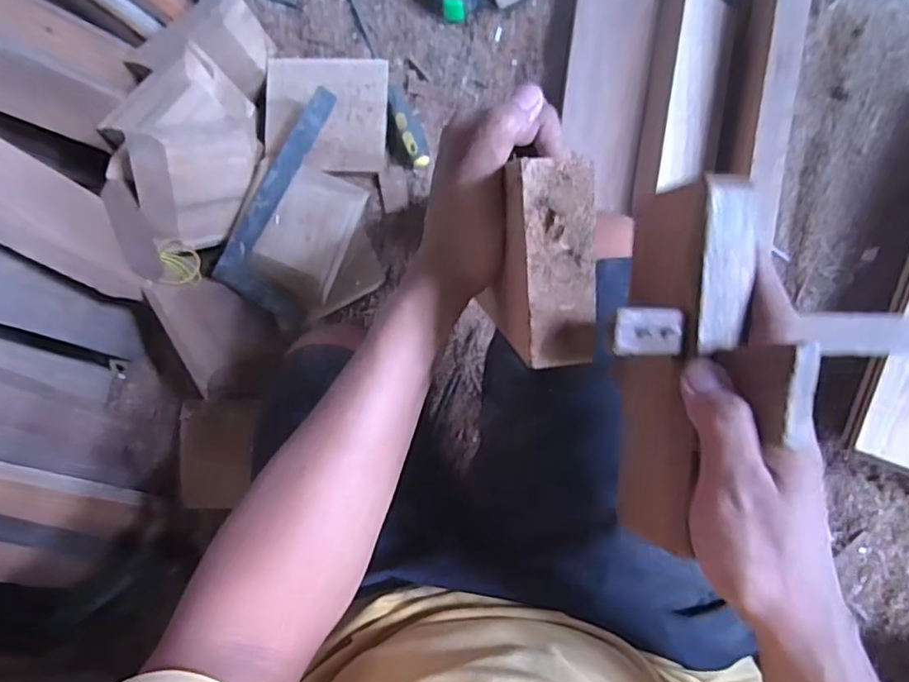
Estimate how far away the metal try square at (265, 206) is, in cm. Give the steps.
Opposite edges: (319, 86), (285, 332)
Physical size ≈ 29.4 cm
Apparent size = √((319 - 285)² + (332 - 86)²) = 248 px
Focal length ≈ 590 px
Depth = focal length × physical size / apparent size = 590 × 29.4 / 248 = 69.9 cm
